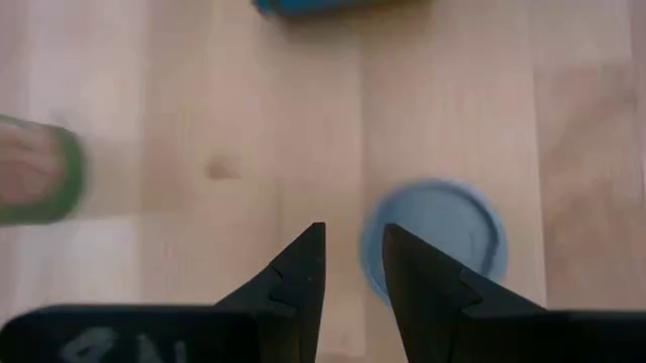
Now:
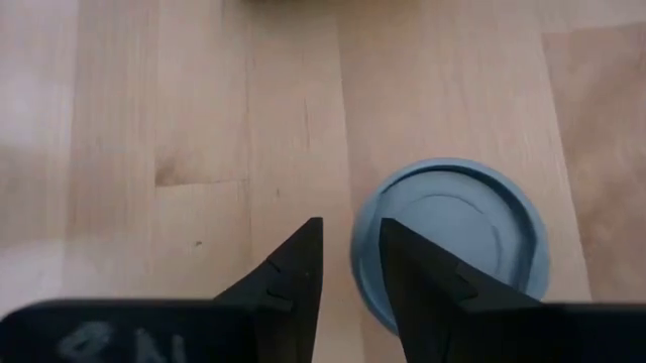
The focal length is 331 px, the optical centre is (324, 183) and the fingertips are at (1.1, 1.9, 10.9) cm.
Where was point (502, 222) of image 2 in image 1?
[474, 228]
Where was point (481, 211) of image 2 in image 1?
[460, 219]
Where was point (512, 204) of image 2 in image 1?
[485, 215]
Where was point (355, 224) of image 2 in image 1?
[364, 224]
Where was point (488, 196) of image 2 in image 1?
[469, 209]
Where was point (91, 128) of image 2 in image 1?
[153, 126]
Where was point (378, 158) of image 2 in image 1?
[385, 169]
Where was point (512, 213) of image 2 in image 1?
[483, 221]
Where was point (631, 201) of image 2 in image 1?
[591, 214]
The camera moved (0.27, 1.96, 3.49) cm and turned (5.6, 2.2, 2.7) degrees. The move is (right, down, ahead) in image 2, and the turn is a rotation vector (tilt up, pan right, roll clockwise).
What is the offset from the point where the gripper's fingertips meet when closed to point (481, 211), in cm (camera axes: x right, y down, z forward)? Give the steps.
In image 1: (460, 219)
Lens distortion: small
Without the rotation = (460, 219) rotated by (-5.6, -2.2, -2.7) degrees = (450, 245)
Shift in y = 245 − 211 = 34 px
Pixels from centre = 245 − 183 = 62 px
Depth = (focal length × move down − pixels from centre × move ahead) / shift = (331 × 1.96 − 62 × 3.49) / 34 = (648.76 − 216.38) / 34 = 432.38 / 34 = 12.7 cm
Right of the camera = (x − centre x) × depth / focal length = (481 − 324) × 12.7 / 331 = 6.0 cm
Down from the camera = (y − centre y) × depth / focal length = (211 − 183) × 12.7 / 331 = 1.1 cm
Offset = (right, down, depth) − fingertips = (6.0, 1.1, 12.7) − (1.1, 1.9, 10.9) = (4.9, -0.8, 1.8) cm
Is that point where the fingertips would close? no
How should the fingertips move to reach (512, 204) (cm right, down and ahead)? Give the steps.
In image 1: (485, 215)
Lens distortion: small
Without the rotation = (485, 215) rotated by (-5.6, -2.2, -2.7) degrees = (474, 240)
Shift in x = 474 − 512 = -38 px
Pixels from centre = 474 − 324 = 150 px
Depth = (focal length × move right − pixels from centre × move ahead) / shift = (331 × 0.27 − 150 × 3.49) / (-38) = (89.37 − 523.5) / (-38) = -434.13 / (-38) = 11.4 cm
Right of the camera = (x − centre x) × depth / focal length = (512 − 324) × 11.4 / 331 = 6.5 cm
Down from the camera = (y − centre y) × depth / focal length = (204 − 183) × 11.4 / 331 = 0.7 cm
Offset = (right, down, depth) − fingertips = (6.5, 0.7, 11.4) − (1.1, 1.9, 10.9) = (5.4, -1.2, 0.5) cm
Is that point where the fingertips would close? no
